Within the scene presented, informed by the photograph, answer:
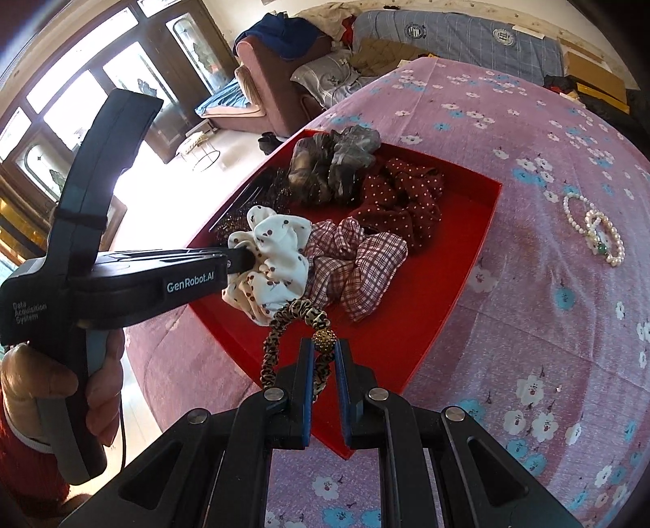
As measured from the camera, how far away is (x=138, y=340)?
0.237m

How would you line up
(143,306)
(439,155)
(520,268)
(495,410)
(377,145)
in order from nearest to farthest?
(143,306)
(495,410)
(520,268)
(377,145)
(439,155)

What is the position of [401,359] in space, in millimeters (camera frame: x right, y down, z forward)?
(55, 54, 159)

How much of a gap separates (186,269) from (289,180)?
0.165 m

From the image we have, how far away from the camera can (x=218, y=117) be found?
6.897 feet

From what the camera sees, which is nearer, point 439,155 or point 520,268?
point 520,268

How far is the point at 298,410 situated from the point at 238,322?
153mm

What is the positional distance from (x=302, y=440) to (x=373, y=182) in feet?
0.625

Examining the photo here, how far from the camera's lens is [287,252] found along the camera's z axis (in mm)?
168

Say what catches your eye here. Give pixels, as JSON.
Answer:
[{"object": "flowered purple cloth", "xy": [527, 134]}, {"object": "pearl bracelets", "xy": [594, 229]}, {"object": "leopard-print hair tie", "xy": [284, 325]}]

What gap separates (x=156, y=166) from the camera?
2.650 metres

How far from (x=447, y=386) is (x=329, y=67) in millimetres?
1779

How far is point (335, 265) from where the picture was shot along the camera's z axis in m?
0.174

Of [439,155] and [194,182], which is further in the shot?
[194,182]

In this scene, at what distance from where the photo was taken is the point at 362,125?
0.300 metres

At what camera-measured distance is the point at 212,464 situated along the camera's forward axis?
0.174 feet

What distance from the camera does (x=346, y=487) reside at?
12.7 centimetres

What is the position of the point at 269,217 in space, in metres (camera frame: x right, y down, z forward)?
(-0.038, -0.046, 0.176)
